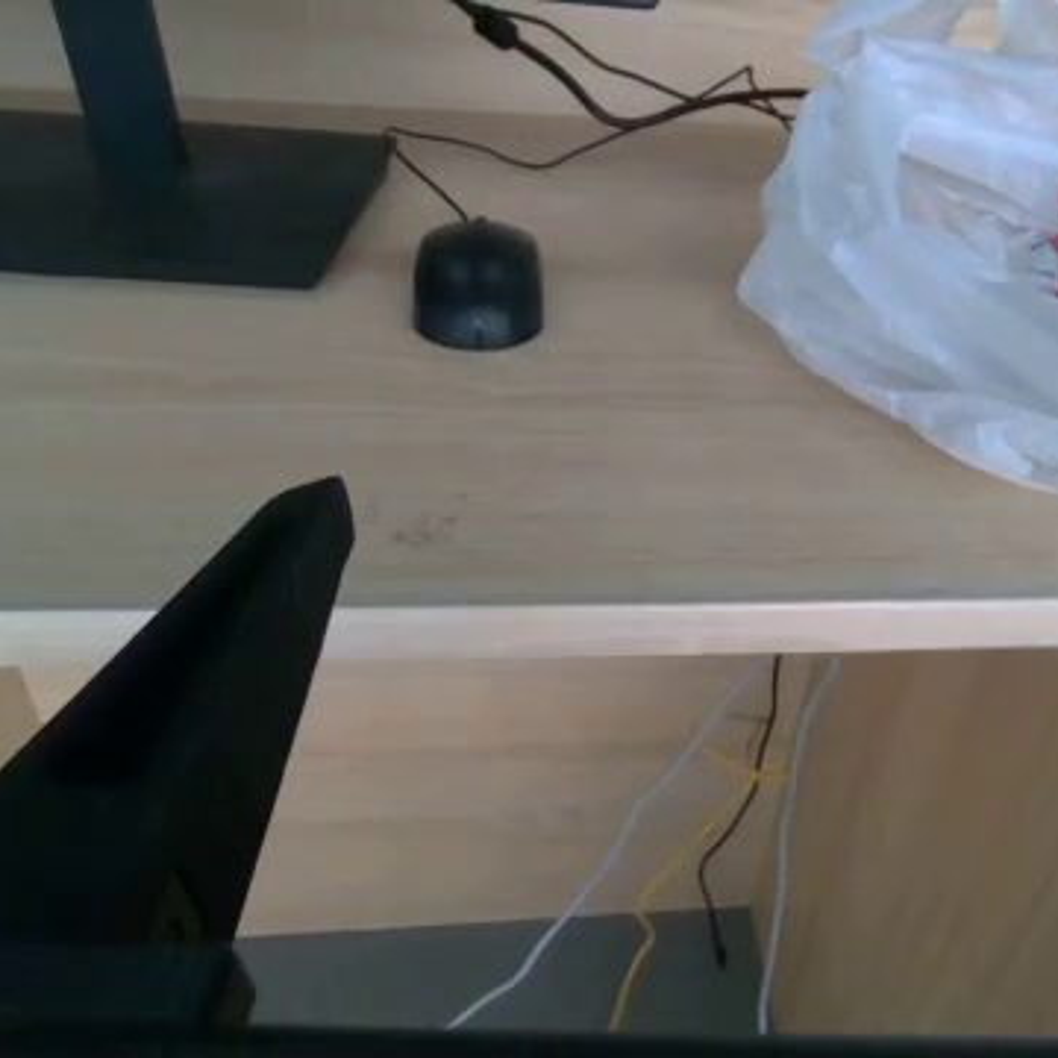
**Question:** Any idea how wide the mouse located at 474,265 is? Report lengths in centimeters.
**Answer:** About 4.9 cm.

